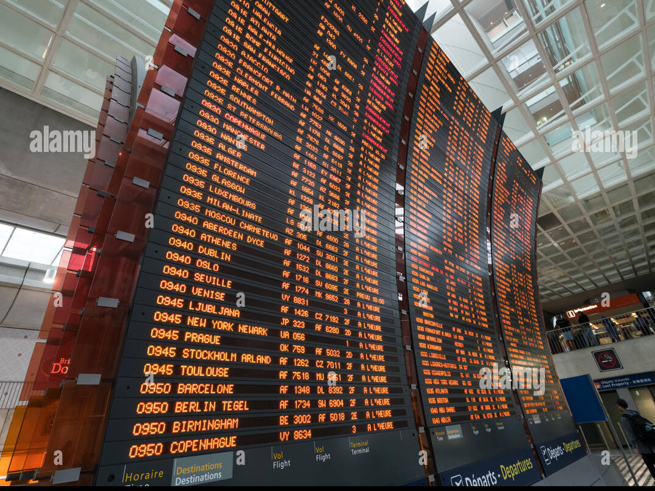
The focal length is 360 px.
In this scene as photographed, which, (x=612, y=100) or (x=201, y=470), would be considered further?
(x=612, y=100)

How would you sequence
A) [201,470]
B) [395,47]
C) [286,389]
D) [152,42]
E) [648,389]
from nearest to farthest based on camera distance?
1. [201,470]
2. [286,389]
3. [395,47]
4. [152,42]
5. [648,389]

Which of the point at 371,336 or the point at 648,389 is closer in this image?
the point at 371,336

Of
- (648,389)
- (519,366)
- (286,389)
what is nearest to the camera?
(286,389)

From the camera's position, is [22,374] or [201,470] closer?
[201,470]

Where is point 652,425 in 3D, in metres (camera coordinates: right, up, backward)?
(6.40, -3.55, -6.86)

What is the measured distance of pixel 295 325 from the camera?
3.13 m

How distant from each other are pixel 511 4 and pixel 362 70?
24.6ft

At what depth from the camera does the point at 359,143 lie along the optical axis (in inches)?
177

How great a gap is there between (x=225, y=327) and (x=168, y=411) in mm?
659

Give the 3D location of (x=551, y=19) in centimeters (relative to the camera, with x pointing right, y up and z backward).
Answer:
(585, 592, -928)

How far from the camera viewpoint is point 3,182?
26.8ft

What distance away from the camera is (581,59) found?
34.4 feet

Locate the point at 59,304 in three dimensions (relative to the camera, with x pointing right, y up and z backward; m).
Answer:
(-1.99, -0.44, -2.67)

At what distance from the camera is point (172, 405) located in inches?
89.1

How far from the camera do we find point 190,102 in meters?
2.92

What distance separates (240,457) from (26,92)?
914 cm

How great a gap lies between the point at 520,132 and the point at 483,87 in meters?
2.85

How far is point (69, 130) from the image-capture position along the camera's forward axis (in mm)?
8377

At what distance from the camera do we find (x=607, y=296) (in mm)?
12422

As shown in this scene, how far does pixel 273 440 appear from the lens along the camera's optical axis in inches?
102

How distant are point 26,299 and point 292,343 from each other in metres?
13.1

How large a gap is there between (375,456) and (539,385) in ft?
17.3
